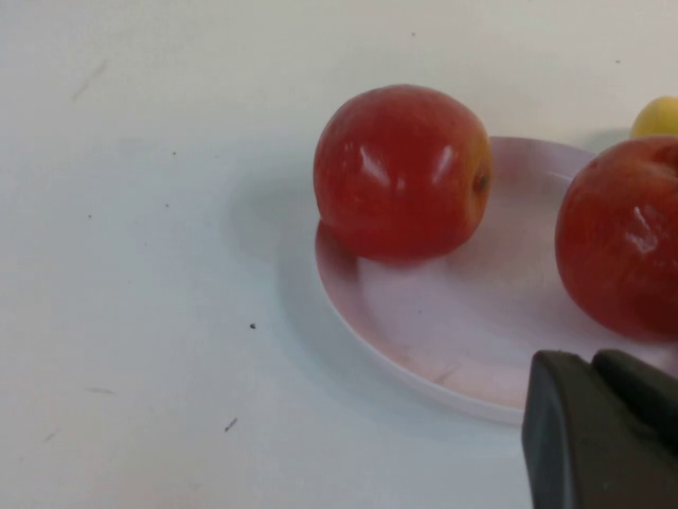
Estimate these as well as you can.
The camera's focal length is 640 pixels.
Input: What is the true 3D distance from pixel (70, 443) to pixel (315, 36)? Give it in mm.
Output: 372 millimeters
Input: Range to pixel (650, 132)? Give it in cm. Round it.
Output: 34 centimeters
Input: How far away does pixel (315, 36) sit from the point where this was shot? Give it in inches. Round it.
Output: 20 inches
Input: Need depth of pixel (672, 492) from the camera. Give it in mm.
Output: 72 millimeters
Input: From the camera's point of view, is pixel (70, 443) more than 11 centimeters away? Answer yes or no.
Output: Yes
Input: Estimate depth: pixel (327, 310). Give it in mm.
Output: 284 millimeters
